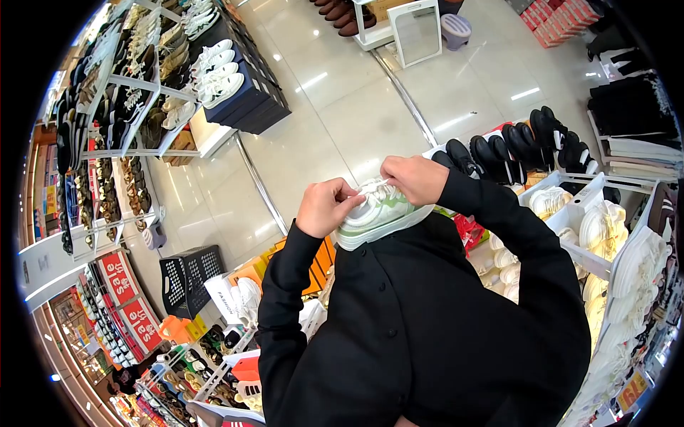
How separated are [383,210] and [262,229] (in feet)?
4.559

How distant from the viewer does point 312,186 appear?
33.1 cm

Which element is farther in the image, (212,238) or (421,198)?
(212,238)

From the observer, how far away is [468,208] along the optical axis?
315 mm

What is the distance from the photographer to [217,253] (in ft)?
5.139

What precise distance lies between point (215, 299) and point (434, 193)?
51.87 inches

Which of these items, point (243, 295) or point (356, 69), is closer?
point (243, 295)

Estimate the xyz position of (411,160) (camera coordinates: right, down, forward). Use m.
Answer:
(0.090, -0.110, 0.336)

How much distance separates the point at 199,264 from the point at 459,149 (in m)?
1.742

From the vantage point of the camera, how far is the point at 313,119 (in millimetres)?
1292

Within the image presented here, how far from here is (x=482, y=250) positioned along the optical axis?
0.922m

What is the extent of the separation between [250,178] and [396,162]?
4.737 ft

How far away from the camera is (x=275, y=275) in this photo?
34.7 centimetres

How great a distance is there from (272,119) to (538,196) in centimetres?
154.3

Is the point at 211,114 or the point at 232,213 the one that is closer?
the point at 211,114

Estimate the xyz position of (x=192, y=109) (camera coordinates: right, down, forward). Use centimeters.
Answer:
(-88.0, -64.2, 80.6)

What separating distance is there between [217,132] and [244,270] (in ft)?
3.654

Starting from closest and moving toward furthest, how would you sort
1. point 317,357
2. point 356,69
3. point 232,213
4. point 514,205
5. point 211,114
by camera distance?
point 317,357 < point 514,205 < point 211,114 < point 356,69 < point 232,213

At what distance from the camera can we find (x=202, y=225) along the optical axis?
1693mm

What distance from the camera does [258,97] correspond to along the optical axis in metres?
0.925

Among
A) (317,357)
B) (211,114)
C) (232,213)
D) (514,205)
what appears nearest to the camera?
(317,357)

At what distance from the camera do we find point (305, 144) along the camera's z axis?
1374mm

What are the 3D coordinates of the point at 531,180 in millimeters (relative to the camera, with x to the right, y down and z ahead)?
(1121, -306, 1056)
